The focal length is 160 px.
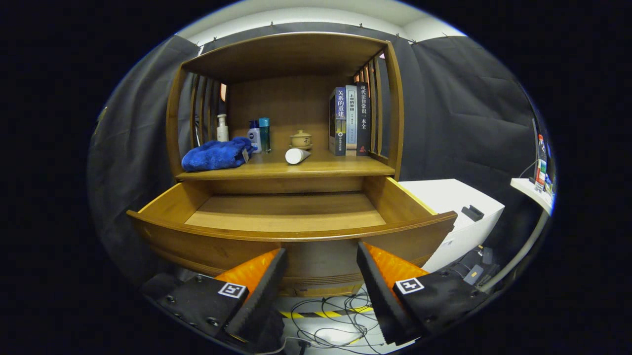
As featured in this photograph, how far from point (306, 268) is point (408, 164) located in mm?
1255

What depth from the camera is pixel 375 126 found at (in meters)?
0.423

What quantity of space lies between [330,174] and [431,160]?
1.249 meters

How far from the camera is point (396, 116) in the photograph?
29.9cm

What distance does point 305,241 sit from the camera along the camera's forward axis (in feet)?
0.446

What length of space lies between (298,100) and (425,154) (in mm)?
1104

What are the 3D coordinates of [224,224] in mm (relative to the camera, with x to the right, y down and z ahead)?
(-236, 113, 336)

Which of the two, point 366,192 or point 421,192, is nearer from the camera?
point 366,192

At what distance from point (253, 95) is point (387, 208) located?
2.224ft

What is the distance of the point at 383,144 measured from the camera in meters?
0.469

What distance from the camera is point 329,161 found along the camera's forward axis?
0.401 m

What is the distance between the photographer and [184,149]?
783mm

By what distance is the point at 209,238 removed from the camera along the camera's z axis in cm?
13.2

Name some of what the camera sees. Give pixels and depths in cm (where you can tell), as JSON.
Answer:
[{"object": "crumpled blue cloth", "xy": [217, 153], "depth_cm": 32.6}, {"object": "white pump bottle", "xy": [222, 129], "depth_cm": 48.0}, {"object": "wooden drawer", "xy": [291, 231]}, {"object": "white box", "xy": [456, 207], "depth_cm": 47.2}, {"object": "small lidded pot", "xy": [300, 139], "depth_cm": 54.5}]

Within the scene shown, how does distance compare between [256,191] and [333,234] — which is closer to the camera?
[333,234]

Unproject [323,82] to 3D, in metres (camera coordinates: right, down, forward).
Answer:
(0.012, -0.480, 0.539)

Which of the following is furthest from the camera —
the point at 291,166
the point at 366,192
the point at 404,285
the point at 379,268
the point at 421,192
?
the point at 421,192

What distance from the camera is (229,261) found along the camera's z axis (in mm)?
147
